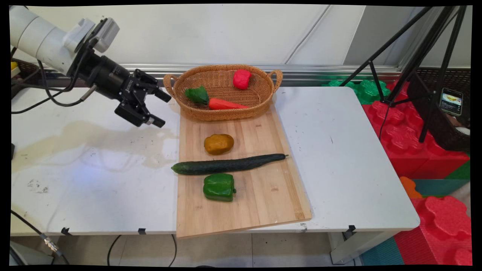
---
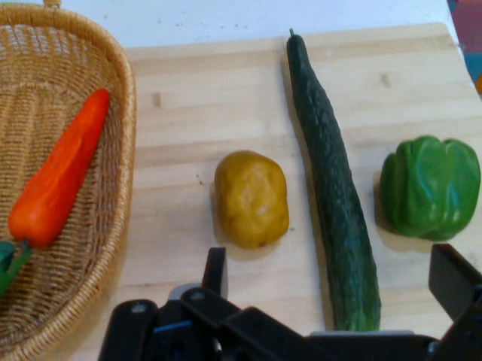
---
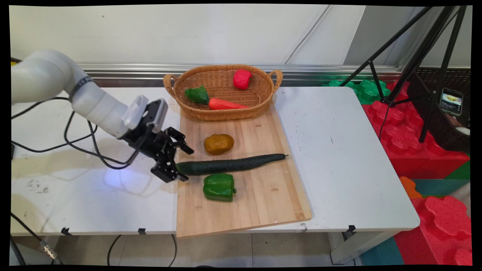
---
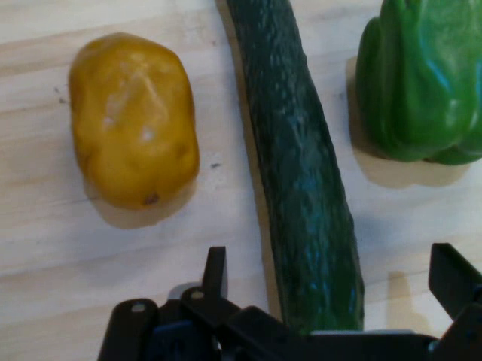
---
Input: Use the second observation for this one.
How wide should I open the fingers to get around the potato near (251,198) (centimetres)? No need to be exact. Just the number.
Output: 6
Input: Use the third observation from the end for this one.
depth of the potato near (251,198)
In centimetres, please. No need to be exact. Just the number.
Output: 37
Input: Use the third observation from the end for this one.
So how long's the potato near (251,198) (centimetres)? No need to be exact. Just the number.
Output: 9
